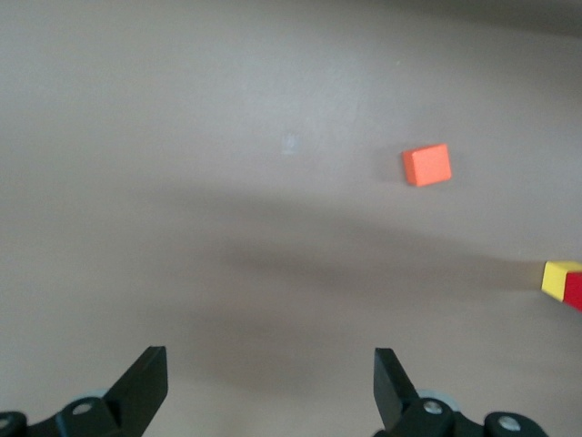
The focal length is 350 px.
Question: what is distance of the surface at (120, 81) to the camera
A rough figure will do.
Answer: About 20 inches.

Question: What's the distance to the surface at (225, 127) from the camera position? A rough figure will do.
Answer: About 21 inches.

Question: Tell me the distance between the camera and the surface at (475, 228). A rough figure will do.
Answer: About 22 inches.

